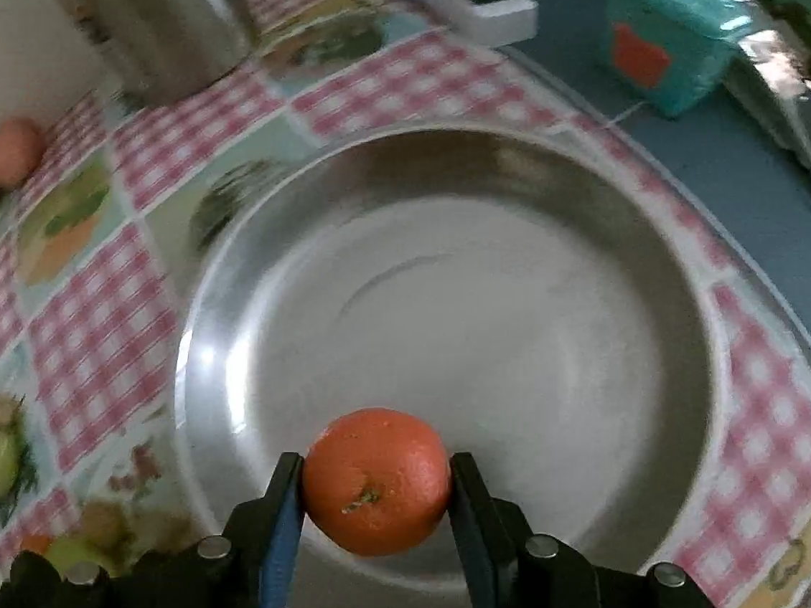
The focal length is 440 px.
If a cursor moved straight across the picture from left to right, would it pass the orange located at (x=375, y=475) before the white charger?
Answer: Yes.
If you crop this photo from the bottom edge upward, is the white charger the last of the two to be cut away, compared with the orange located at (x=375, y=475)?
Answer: Yes.
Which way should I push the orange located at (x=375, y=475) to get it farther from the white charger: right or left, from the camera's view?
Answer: Left.
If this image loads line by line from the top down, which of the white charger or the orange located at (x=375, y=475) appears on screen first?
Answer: The white charger.
